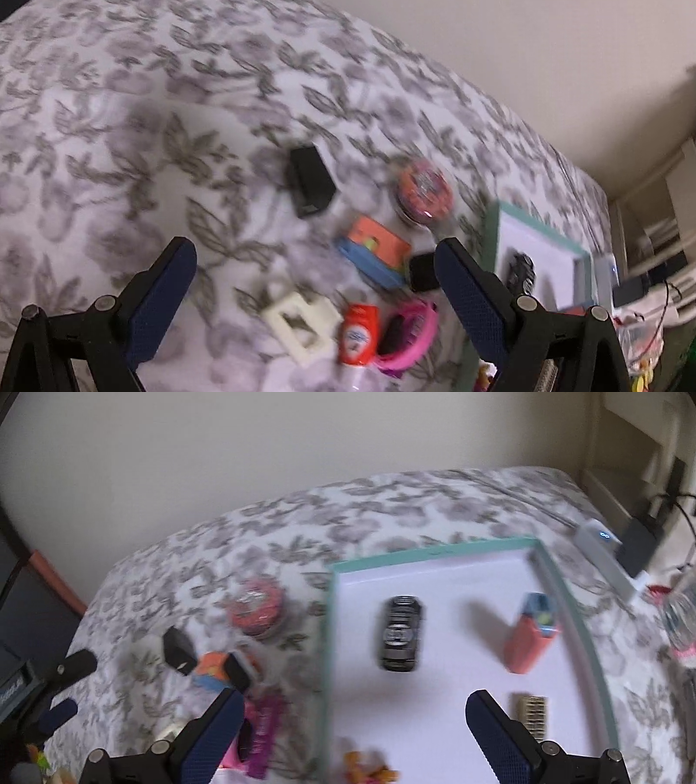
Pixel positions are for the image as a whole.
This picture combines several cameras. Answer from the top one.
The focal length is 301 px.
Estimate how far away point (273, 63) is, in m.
0.367
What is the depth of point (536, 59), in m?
0.393
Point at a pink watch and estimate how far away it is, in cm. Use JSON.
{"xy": [408, 329], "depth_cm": 20.4}
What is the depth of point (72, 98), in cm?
26.5
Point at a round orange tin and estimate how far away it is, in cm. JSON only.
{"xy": [423, 193], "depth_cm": 28.1}
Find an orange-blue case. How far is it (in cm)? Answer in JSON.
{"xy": [375, 251], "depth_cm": 24.5}
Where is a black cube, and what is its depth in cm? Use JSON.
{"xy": [311, 181], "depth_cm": 24.3}
